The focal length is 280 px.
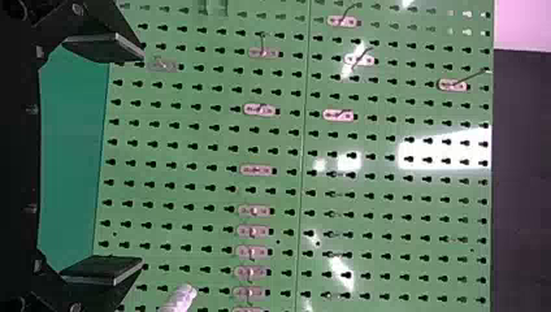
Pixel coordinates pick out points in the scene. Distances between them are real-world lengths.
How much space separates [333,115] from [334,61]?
0.461 feet

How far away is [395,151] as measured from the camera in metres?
0.72

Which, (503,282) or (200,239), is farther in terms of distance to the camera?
(503,282)

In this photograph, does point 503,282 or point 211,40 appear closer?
point 211,40

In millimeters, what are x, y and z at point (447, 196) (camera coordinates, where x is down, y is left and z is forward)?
(101, -448, 721)

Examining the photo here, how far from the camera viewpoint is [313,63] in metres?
0.73

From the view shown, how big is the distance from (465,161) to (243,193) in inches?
23.25

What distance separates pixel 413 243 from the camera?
71.0 cm

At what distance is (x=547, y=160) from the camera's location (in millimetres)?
802

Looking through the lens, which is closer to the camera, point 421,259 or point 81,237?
point 81,237

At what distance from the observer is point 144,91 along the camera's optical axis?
70.3 cm

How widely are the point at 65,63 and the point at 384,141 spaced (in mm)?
731

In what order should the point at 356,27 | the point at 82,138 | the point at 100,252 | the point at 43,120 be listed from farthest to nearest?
the point at 356,27, the point at 100,252, the point at 82,138, the point at 43,120

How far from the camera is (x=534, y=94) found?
0.81 m

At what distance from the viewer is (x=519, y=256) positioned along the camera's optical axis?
0.79m

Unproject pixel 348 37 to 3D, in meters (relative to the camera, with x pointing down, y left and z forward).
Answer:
(-0.318, -0.195, 0.734)

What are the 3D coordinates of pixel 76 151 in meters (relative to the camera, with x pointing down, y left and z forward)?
(-0.014, 0.425, 0.595)

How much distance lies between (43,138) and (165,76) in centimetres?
30.0

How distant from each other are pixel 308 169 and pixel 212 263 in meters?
0.33

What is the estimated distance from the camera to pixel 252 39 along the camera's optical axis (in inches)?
28.45

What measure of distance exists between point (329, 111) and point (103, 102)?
0.56 m

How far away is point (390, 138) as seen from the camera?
0.73m

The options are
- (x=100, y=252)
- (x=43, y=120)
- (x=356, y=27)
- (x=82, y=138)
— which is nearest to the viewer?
(x=43, y=120)
